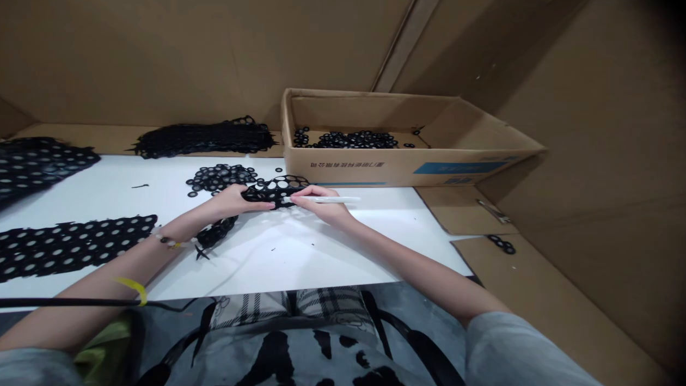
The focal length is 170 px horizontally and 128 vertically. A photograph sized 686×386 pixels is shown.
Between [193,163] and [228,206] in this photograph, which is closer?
[228,206]

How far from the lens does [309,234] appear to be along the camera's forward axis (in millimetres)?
322

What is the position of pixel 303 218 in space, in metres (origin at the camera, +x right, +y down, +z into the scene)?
(-0.081, 0.069, 0.342)

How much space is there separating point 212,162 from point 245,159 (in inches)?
3.26

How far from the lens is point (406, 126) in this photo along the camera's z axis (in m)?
0.617

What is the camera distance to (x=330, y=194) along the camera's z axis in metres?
0.299

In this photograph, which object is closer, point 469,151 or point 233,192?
point 233,192

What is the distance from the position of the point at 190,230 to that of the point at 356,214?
0.310 metres

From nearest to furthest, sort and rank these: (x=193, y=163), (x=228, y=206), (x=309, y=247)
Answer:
(x=228, y=206), (x=309, y=247), (x=193, y=163)

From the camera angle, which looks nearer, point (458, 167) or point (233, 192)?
point (233, 192)

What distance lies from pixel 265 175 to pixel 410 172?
329mm

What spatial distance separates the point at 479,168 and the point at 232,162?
0.567 meters

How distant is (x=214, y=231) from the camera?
264mm

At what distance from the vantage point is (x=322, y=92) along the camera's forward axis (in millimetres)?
435

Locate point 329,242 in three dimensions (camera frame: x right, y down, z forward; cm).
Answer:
(-2.5, 12.3, 32.3)

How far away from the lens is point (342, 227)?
0.923ft

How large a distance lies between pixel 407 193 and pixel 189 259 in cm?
49.0

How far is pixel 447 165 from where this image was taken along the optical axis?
0.401 metres

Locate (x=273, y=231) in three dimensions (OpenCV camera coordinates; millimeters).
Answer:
(-131, 99, 305)

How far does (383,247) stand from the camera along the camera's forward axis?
0.942 ft

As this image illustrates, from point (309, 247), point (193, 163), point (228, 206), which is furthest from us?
point (193, 163)

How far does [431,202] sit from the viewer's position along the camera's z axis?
1.516ft

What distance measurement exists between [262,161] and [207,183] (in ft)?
0.510
